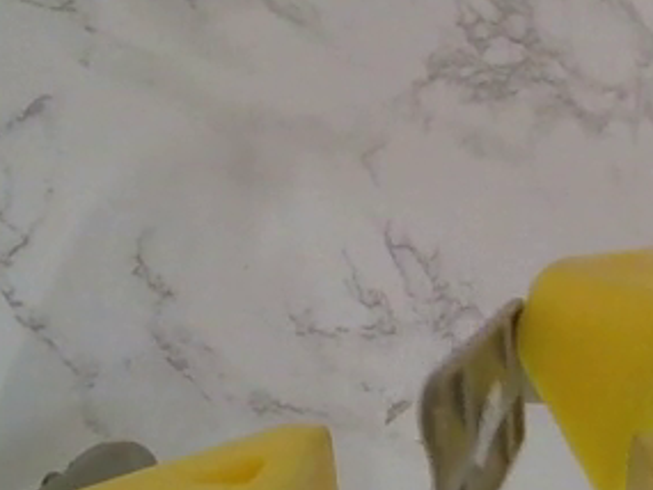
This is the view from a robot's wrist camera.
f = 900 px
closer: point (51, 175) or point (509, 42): point (51, 175)
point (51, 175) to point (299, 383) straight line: 4 in
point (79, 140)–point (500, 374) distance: 6 in
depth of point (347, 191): 12 in
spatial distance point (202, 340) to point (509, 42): 9 in
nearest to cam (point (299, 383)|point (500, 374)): point (500, 374)
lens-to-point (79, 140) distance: 9 in
